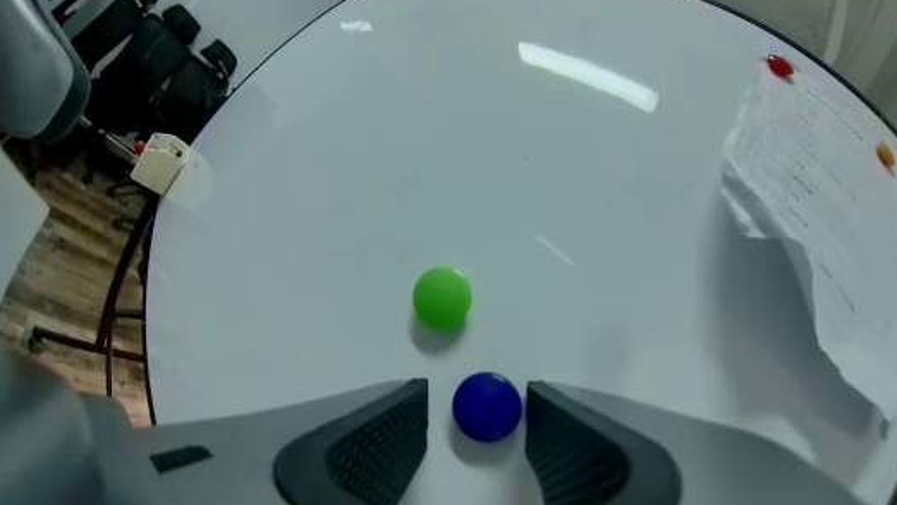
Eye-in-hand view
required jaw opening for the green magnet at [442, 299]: 2.8 cm
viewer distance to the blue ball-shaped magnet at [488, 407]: 9.2 cm
